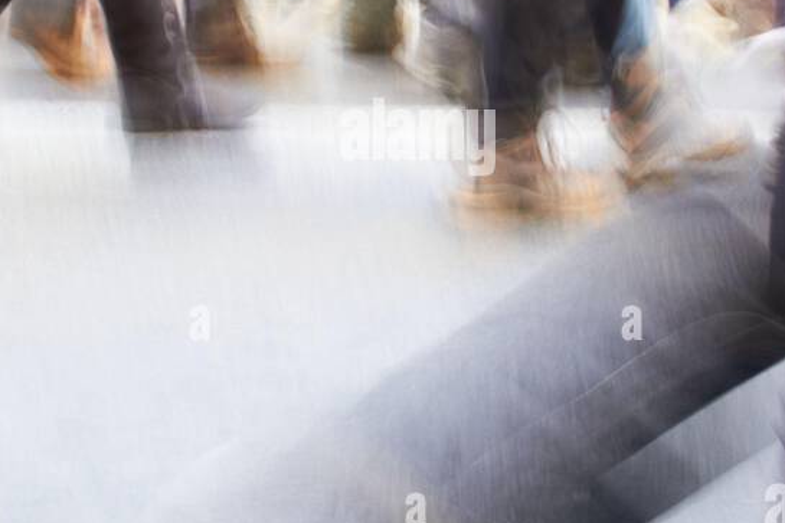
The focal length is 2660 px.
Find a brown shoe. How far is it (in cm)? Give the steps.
Location: (530, 185)
Edges: (468, 180), (615, 195)
Size in the image = sqrt((615 - 468)^2 + (195 - 180)^2) = 148 px
True size: about 23.7 cm
Depth = focal length * true size / size in the image = 2660 * 23.7 / 148 = 426.0 cm
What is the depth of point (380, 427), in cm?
255.9
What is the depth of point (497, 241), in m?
4.211
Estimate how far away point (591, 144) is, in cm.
458.4
